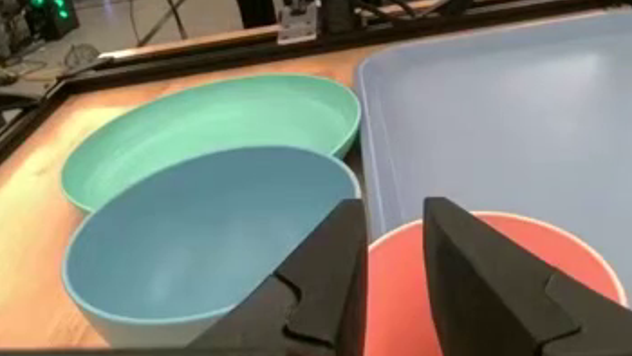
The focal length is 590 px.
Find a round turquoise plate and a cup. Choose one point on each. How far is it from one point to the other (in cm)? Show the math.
Round turquoise plate: pixel (266, 109), depth ≈ 60.8 cm
Cup: pixel (398, 327), depth ≈ 21.0 cm
Offset across the image ≈ 12.4 cm
Depth offset = 60.8 - 21.0 = 39.8 cm
Total distance = √(offset across the image² + depth offset²) = √(12.4² + 39.8²) = 41.7 cm
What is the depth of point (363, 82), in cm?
57.0
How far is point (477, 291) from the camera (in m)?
0.07
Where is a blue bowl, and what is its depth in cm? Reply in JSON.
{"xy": [174, 252], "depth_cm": 37.2}
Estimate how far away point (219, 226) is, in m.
0.39
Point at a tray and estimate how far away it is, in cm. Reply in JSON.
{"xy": [623, 125], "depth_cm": 45.6}
